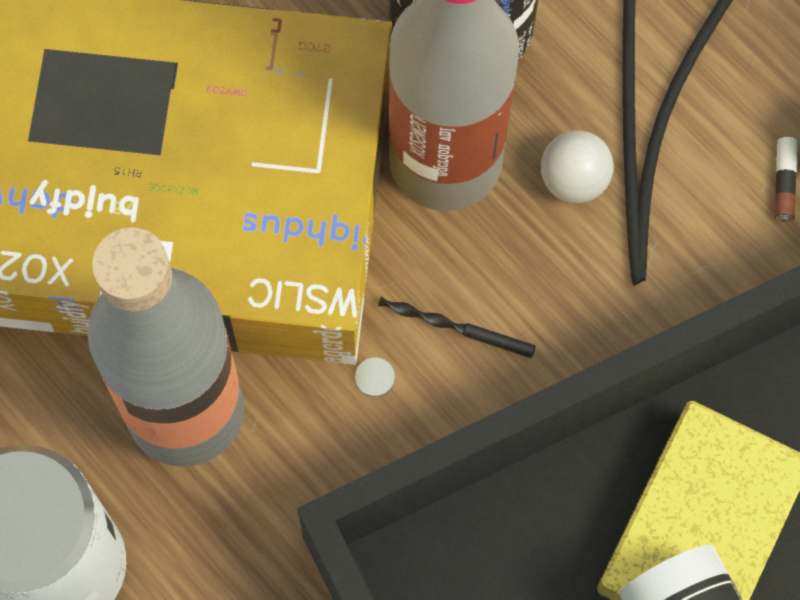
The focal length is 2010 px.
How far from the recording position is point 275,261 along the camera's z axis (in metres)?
0.980

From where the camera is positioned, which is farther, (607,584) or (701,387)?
(701,387)

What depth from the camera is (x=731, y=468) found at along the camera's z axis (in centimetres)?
97.8

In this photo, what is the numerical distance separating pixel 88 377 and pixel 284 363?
100 millimetres

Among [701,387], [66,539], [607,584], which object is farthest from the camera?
[701,387]

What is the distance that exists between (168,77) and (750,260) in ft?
1.033

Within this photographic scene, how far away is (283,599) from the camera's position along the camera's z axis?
3.252ft

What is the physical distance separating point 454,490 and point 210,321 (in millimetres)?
185

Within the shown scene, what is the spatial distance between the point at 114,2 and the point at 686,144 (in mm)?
308

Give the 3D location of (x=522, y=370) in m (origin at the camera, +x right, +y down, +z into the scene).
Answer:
(0.063, 0.036, 1.028)

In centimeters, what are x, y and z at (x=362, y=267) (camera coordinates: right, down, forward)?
(-1.8, -1.6, 98.4)

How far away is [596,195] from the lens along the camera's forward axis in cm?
103.6

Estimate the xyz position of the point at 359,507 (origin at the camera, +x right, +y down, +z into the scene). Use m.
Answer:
(-0.019, 0.096, 0.929)

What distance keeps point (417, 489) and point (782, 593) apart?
19.2cm

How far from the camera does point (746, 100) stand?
107.4 centimetres

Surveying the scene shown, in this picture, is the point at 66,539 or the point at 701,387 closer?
the point at 66,539

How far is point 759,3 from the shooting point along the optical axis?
3.582 ft

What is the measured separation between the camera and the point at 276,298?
0.974m

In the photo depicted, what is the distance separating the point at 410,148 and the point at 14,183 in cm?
19.6

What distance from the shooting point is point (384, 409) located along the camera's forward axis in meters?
1.021

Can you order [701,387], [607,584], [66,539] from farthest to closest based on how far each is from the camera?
[701,387] → [607,584] → [66,539]

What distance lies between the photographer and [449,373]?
1.027 meters

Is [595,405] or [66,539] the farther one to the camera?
[595,405]
